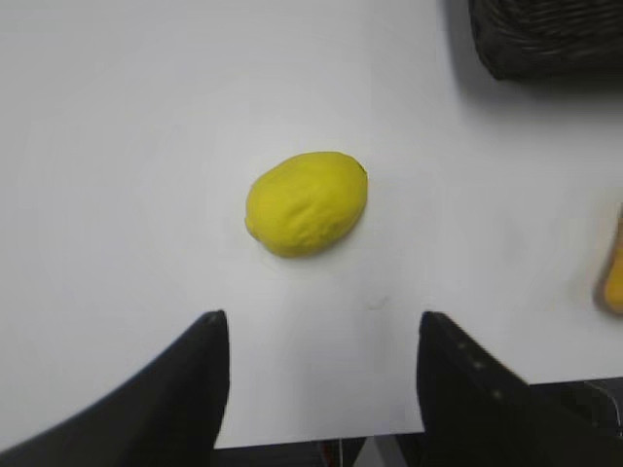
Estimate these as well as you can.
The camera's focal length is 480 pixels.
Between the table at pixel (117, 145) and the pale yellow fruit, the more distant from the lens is the table.
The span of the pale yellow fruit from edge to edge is 8.5 cm.
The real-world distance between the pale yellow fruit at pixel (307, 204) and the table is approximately 17.0 cm.
